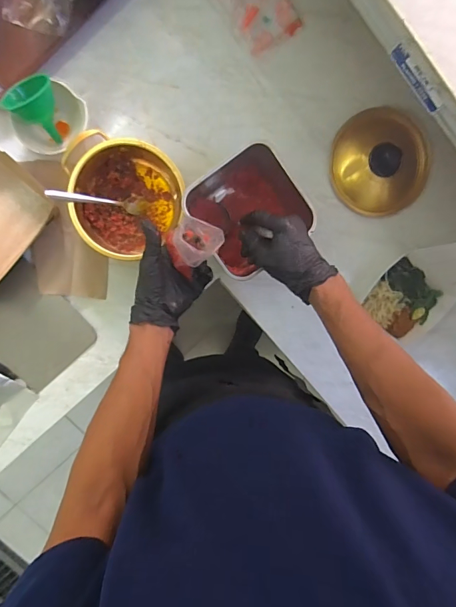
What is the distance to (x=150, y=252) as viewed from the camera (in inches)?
19.33

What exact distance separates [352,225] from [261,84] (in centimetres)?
28.3

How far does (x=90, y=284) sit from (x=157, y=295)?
0.196 metres

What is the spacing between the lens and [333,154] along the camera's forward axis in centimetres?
66.8

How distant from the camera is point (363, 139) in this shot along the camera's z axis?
654mm

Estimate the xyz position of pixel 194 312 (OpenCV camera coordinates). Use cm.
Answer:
(-13.2, 3.7, 141.6)

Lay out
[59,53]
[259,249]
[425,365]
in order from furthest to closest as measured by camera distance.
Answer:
[425,365] → [59,53] → [259,249]

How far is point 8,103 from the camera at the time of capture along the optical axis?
544 millimetres

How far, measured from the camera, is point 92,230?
61.4cm

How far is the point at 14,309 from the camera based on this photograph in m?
0.623

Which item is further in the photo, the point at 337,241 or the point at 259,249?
the point at 337,241

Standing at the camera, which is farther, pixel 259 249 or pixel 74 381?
pixel 74 381

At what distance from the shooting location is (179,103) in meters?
0.634

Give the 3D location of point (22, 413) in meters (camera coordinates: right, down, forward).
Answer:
(-0.368, 0.198, 0.635)

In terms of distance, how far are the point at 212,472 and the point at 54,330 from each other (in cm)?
44.7

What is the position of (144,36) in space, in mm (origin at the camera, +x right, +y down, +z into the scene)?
(-138, -429, 622)

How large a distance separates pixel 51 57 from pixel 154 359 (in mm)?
522

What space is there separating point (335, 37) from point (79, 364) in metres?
0.696

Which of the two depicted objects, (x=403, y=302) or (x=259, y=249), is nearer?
(x=259, y=249)

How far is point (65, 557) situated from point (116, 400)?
16.1 centimetres

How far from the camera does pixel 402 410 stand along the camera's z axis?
38.1cm

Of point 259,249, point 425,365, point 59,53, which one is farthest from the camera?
point 425,365

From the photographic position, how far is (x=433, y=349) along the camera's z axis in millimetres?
733
